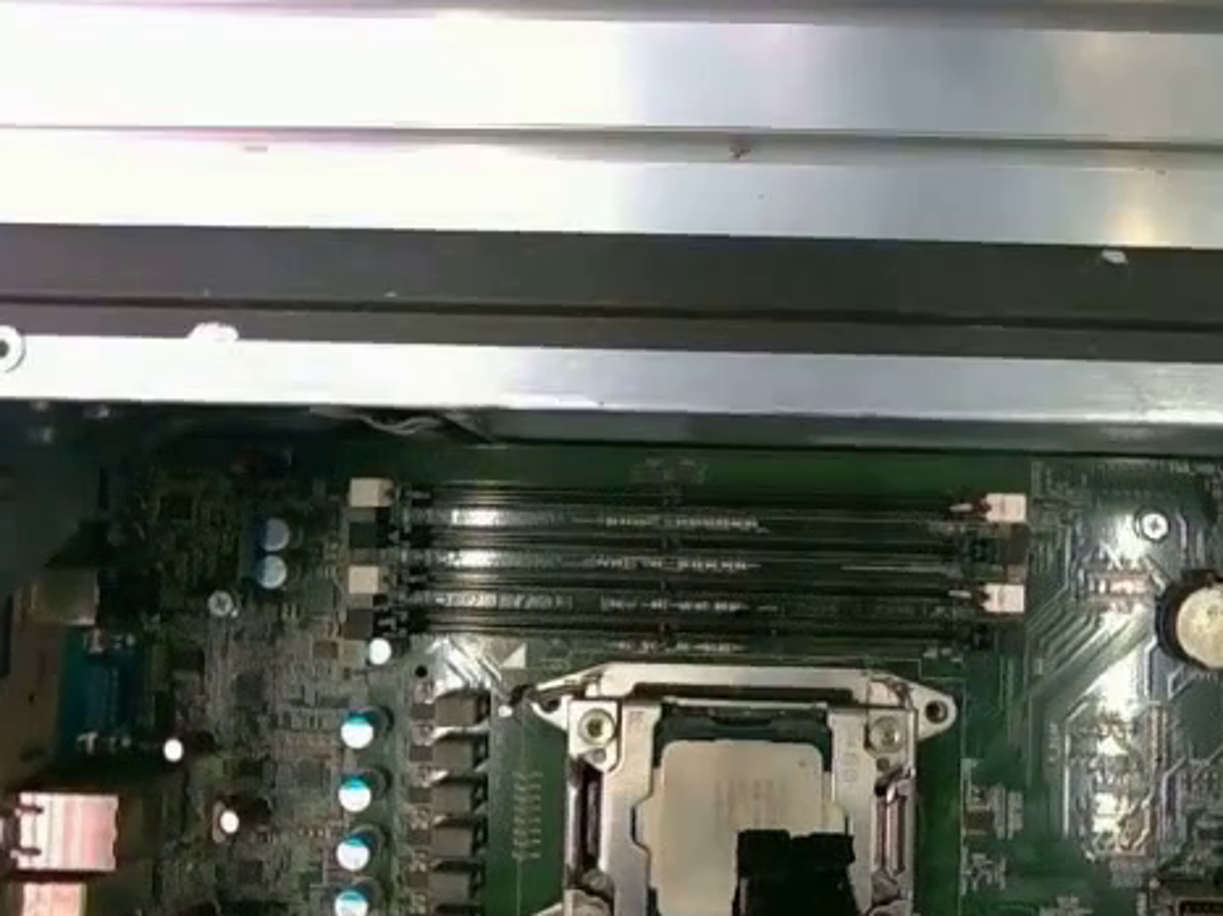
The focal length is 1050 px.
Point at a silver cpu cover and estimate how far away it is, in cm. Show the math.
Position in the image: (686, 754)
Edges: (568, 811), (911, 818)
Apparent size = sqrt((911 - 568)**2 + (818 - 811)**2) = 343 px
Real size ~ 8.2 cm
Distance = focal length * real size / apparent size = 1050 * 8.2 / 343 = 25.1 cm
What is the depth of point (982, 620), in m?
0.242
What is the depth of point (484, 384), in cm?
10.8
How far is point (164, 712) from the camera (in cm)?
25.6
